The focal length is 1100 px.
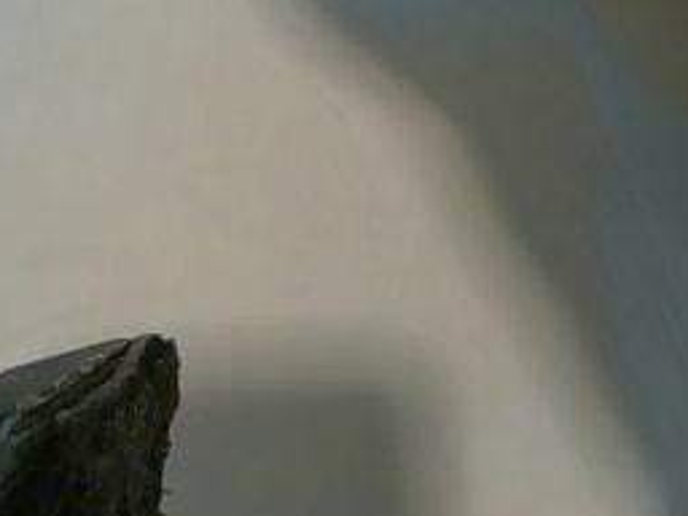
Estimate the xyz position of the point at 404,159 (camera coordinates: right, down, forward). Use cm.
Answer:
(0.8, -1.3, 14.7)

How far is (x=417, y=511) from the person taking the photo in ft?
0.433

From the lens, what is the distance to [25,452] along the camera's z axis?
0.074 meters

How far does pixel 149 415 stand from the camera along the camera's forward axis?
100 mm

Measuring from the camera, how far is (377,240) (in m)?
0.144

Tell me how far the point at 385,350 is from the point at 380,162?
0.026 meters

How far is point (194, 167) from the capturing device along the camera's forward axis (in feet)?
0.493

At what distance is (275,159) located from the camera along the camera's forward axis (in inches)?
5.88

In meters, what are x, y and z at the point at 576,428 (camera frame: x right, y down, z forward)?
(0.028, 0.021, 0.131)

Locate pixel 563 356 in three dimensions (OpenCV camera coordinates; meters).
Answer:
(0.027, 0.012, 0.134)

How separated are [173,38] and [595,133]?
5.9 cm

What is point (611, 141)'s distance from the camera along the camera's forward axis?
14.2 centimetres

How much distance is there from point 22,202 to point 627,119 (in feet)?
0.266

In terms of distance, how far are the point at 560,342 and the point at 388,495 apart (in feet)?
0.092

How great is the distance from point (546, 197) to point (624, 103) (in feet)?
0.054

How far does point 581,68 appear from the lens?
14.5 cm

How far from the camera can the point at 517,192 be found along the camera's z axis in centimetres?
14.2
